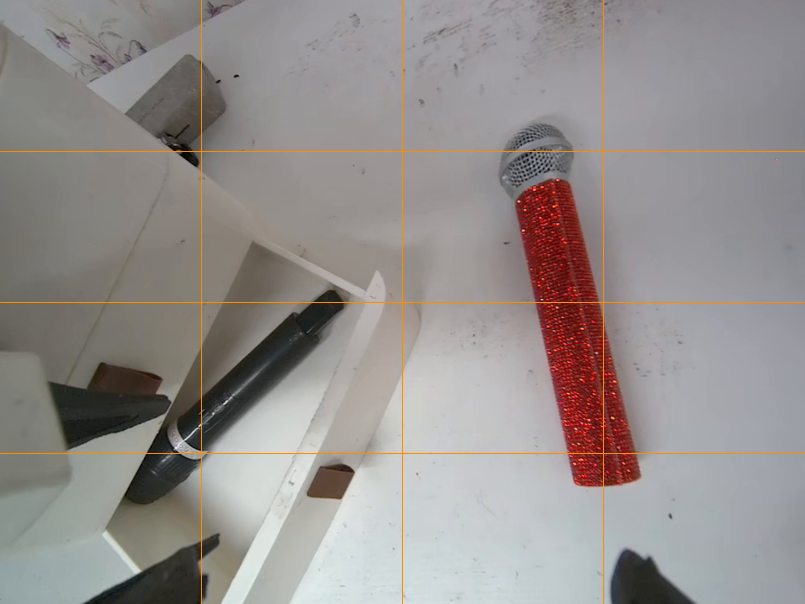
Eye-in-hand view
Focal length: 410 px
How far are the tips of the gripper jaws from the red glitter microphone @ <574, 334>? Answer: about 20.3 cm
